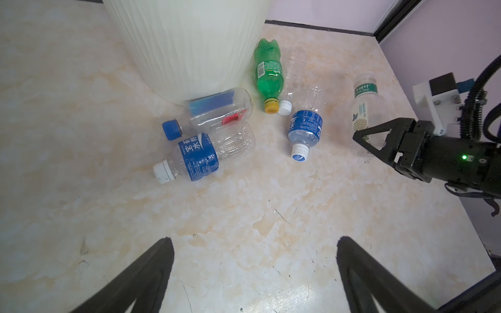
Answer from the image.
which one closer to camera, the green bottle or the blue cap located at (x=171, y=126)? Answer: The blue cap
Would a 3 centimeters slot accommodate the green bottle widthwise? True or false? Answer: False
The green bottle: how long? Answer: Roughly 16.2 centimeters
